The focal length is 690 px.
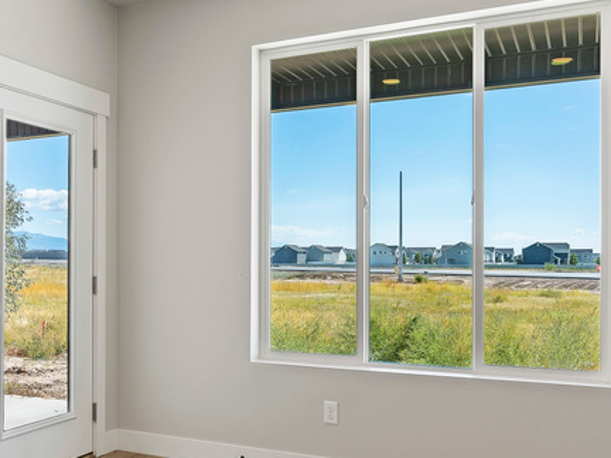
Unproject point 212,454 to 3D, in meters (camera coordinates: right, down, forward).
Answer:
(-0.56, 1.35, 4.03)

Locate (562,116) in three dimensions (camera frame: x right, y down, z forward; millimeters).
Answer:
(1256, -551, 3650)

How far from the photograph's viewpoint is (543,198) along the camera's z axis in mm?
3645

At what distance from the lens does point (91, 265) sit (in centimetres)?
414

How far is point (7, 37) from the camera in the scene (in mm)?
3537

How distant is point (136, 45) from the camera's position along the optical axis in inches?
173

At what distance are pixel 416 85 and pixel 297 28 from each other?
75cm

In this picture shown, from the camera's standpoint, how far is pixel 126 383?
4.30m

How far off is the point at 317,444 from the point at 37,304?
176 centimetres

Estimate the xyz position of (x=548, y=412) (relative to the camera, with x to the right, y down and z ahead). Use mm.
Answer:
(1148, 887, 3439)

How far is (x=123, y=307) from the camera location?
14.3 feet

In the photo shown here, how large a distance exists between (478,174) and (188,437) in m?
2.26

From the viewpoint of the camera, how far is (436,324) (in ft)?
12.5

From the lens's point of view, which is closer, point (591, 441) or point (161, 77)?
point (591, 441)

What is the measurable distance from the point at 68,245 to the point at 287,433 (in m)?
1.69

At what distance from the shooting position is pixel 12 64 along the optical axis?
11.6 feet

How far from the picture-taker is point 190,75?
4.25 meters

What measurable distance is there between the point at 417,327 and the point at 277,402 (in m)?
0.90

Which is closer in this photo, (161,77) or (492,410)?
(492,410)

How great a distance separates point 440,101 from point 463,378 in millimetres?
1473
